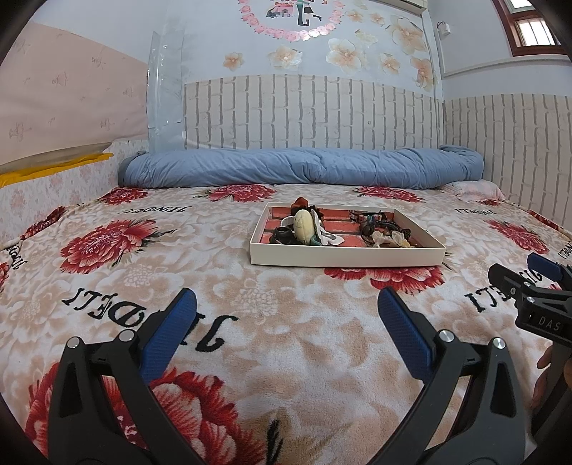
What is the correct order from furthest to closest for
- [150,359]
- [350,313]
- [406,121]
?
[406,121] → [350,313] → [150,359]

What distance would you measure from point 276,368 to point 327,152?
989mm

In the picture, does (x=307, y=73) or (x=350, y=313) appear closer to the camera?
(x=350, y=313)

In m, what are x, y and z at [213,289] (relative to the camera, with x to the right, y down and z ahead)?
(-0.093, 0.079, 0.266)

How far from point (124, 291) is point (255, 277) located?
0.629 feet

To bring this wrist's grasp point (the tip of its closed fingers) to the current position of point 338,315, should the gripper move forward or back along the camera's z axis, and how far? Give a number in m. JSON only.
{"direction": "forward", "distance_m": 0.099}

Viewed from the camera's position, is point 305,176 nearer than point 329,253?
No

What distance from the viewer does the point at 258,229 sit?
1.256 ft

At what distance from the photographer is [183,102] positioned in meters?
1.135

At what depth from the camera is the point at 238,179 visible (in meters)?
0.898

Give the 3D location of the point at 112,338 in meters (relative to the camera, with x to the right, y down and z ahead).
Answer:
(-0.180, 0.115, 0.154)

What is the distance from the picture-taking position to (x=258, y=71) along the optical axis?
109.5cm

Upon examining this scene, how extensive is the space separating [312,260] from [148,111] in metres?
1.407

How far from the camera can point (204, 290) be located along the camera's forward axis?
261 millimetres

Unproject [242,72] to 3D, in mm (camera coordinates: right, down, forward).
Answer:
(-267, -950, 1090)

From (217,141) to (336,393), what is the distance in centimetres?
137.5

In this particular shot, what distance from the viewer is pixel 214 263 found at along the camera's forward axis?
0.326m

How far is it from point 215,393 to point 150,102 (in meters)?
1.530

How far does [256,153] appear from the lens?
944 mm

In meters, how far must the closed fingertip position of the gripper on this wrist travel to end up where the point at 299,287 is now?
0.156

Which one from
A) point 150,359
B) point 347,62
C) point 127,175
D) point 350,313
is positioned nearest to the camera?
point 150,359

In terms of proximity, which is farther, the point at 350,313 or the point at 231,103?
the point at 231,103

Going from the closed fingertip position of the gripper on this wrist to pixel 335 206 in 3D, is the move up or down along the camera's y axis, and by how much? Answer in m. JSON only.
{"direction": "up", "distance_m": 0.087}

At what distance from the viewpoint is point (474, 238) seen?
404 mm

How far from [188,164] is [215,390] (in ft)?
3.083

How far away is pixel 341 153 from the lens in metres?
0.992

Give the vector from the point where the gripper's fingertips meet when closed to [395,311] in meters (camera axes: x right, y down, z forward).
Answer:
(0.050, 0.003, -0.045)
